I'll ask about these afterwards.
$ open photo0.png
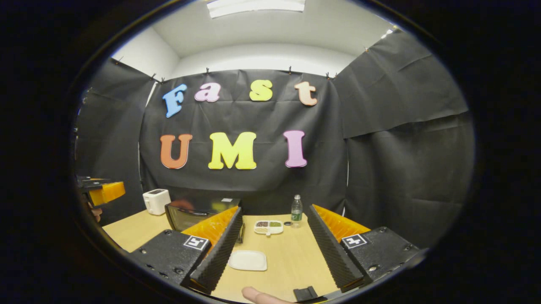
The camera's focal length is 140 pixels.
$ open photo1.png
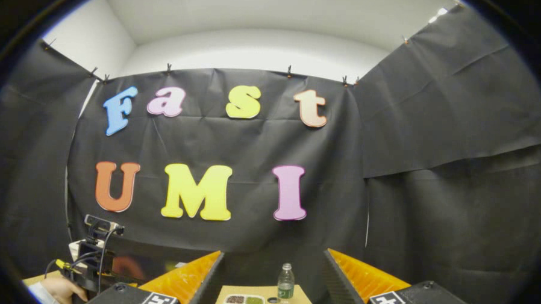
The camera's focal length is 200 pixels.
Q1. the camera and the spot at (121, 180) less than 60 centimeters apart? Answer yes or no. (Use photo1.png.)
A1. no

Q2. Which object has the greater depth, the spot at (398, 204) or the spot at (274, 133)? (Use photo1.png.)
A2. The spot at (274, 133) is further away.

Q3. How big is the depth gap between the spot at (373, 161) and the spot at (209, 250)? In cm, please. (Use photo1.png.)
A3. The spot at (373, 161) is 16.2 centimeters farther back.

